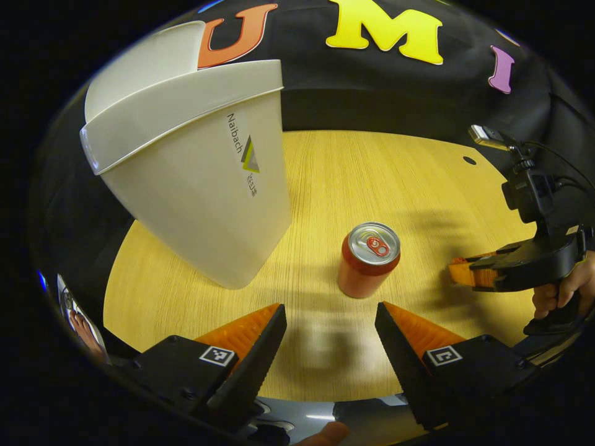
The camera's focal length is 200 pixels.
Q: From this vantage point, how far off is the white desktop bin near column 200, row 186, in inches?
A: Roughly 5.4 inches.
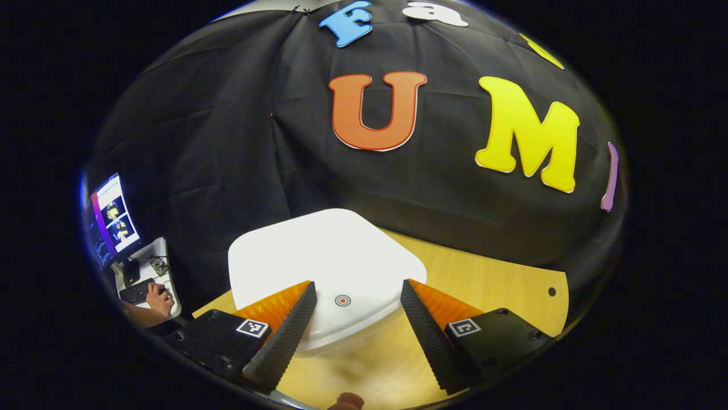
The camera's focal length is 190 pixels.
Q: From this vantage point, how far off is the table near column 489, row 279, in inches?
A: Roughly 16.2 inches.
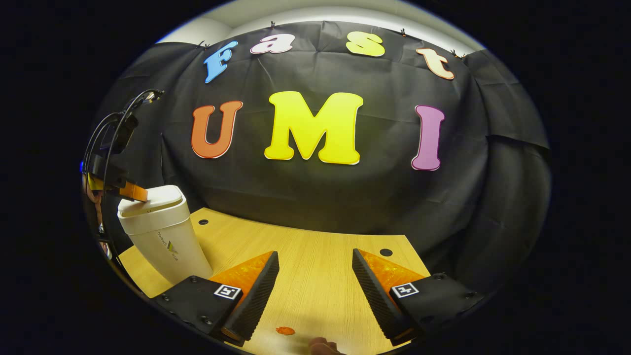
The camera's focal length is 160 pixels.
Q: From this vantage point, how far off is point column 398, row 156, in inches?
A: Roughly 21.6 inches.
